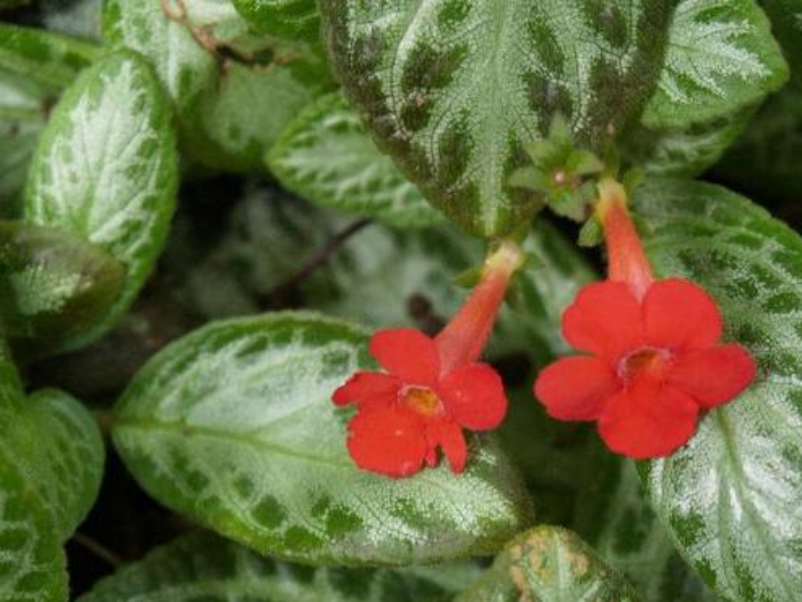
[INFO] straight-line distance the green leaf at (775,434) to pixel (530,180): 4.0 cm
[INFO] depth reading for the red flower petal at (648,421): 22.6 cm
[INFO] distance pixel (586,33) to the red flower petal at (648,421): 4.5 cm
